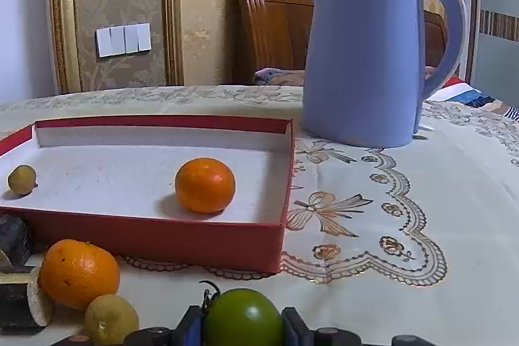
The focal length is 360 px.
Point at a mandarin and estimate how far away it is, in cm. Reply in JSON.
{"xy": [205, 185], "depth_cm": 24.2}
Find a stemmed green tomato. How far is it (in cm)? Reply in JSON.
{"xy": [243, 325], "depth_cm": 12.5}
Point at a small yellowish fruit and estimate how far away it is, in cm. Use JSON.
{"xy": [111, 319], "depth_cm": 15.0}
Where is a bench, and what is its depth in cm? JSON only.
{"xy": [469, 288], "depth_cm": 18.7}
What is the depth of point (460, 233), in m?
0.24
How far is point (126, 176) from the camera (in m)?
0.31
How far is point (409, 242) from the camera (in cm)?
22.9
